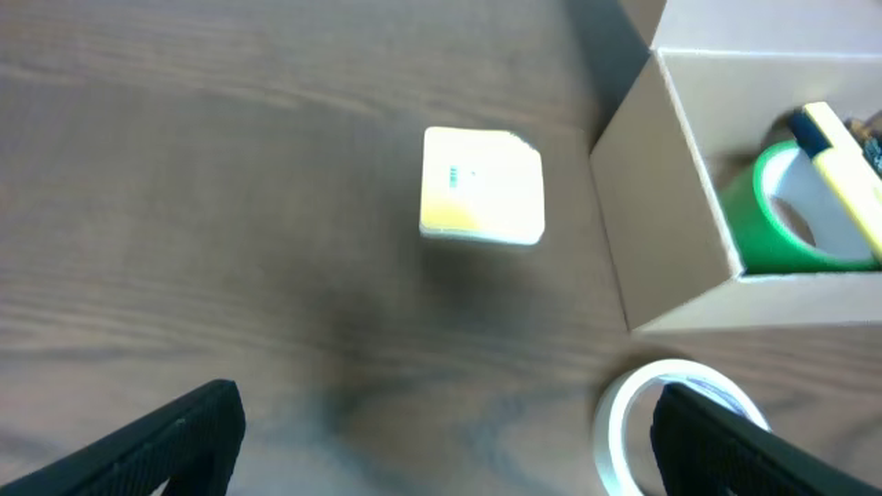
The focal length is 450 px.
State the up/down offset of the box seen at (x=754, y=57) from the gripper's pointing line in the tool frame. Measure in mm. Up: 59 mm
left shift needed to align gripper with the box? Nope
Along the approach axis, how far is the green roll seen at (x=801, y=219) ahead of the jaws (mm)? 231 mm
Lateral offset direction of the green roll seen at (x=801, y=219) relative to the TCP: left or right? Right
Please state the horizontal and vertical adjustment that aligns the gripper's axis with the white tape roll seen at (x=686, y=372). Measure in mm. Right: 137 mm, down: 100 mm
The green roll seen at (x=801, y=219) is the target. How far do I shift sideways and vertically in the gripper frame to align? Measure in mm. Right: 262 mm, down: 51 mm
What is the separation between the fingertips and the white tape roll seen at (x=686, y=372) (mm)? 209 mm
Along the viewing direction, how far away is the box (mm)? 256 mm
